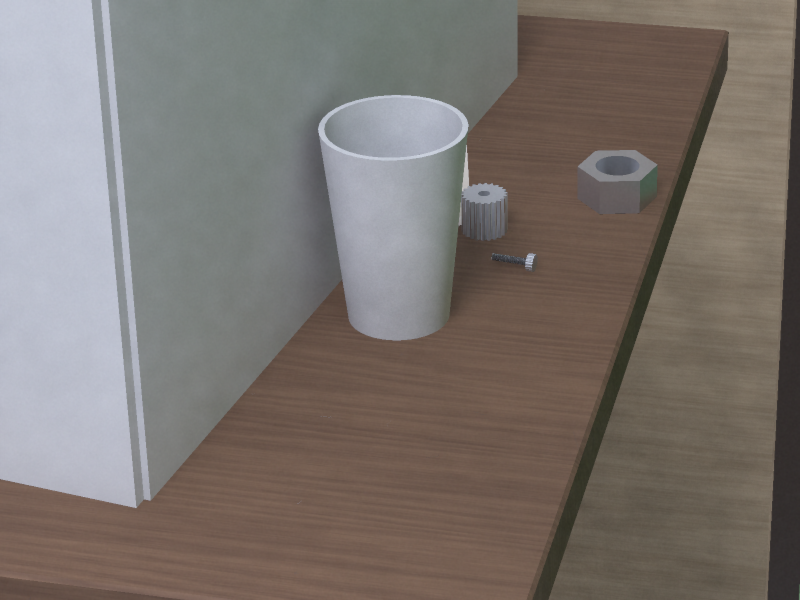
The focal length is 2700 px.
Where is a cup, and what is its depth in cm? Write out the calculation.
Pixel: (395, 209)
Endpoints: (393, 95), (393, 339)
Span in the image = 339 - 95 = 244 px
Physical span ~ 12.5 cm
Depth = focal length * physical span / span in the image = 2700 * 12.5 / 244 = 138.3 cm
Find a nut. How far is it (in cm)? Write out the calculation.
Pixel: (617, 182)
Endpoints: (578, 182), (656, 182)
Span in the image = 656 - 578 = 78 px
Physical span ~ 4.3 cm
Depth = focal length * physical span / span in the image = 2700 * 4.3 / 78 = 148.8 cm
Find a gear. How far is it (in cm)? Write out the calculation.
Pixel: (484, 211)
Endpoints: (484, 183), (484, 239)
Span in the image = 239 - 183 = 56 px
Physical span ~ 3.1 cm
Depth = focal length * physical span / span in the image = 2700 * 3.1 / 56 = 149.5 cm
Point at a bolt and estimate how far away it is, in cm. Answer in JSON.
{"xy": [527, 261], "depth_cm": 143.3}
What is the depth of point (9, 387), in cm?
124.4
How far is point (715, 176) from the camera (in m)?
2.113
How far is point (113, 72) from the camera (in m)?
1.148
